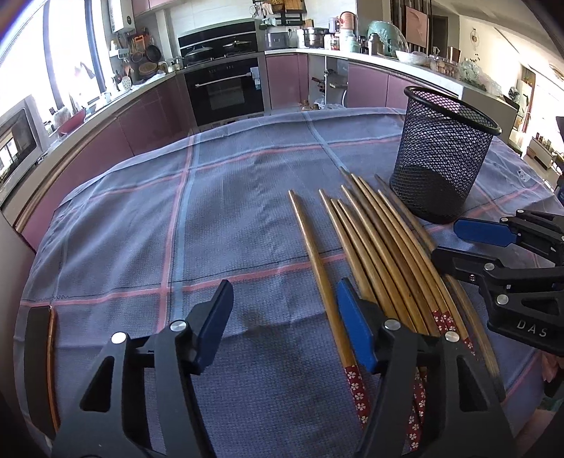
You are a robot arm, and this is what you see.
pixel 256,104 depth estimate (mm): 2023
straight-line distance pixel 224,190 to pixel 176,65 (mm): 2540
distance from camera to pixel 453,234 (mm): 133
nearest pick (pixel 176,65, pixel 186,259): pixel 186,259
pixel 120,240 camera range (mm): 148
